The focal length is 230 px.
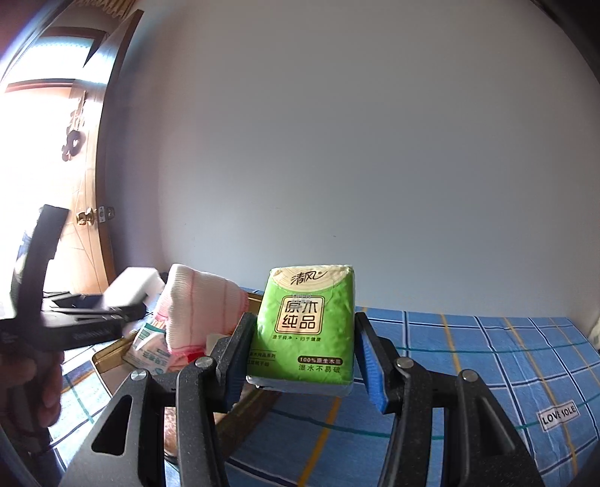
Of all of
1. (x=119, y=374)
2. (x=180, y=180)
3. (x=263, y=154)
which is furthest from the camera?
(x=180, y=180)

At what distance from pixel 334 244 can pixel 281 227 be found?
0.408 feet

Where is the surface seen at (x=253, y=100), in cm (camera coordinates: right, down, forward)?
(-11.5, -38.0, 45.7)

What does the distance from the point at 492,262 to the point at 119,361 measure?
2.262ft

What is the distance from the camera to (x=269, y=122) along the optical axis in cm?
46.4

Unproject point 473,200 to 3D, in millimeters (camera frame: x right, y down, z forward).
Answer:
(350, -116, 364)

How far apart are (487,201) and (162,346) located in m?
0.61

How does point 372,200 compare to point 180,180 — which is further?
point 180,180

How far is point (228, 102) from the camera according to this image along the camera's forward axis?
0.47m

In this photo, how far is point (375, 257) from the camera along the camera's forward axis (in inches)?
18.50

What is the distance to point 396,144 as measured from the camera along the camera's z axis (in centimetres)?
39.5

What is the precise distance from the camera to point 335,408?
0.20m

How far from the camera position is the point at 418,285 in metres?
0.45

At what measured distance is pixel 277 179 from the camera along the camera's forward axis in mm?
491

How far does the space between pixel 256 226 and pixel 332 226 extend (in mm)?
178

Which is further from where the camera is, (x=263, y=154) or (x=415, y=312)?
(x=263, y=154)

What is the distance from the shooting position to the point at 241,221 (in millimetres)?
542

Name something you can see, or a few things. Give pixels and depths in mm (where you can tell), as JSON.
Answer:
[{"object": "blue checked cloth", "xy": [468, 360], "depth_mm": 236}, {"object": "sponge", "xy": [129, 284]}, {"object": "tin", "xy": [108, 355]}, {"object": "towel", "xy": [198, 310], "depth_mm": 229}, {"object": "green tissue pack", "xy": [305, 322], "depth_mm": 103}, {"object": "small wipes packet", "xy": [149, 348], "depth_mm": 227}]
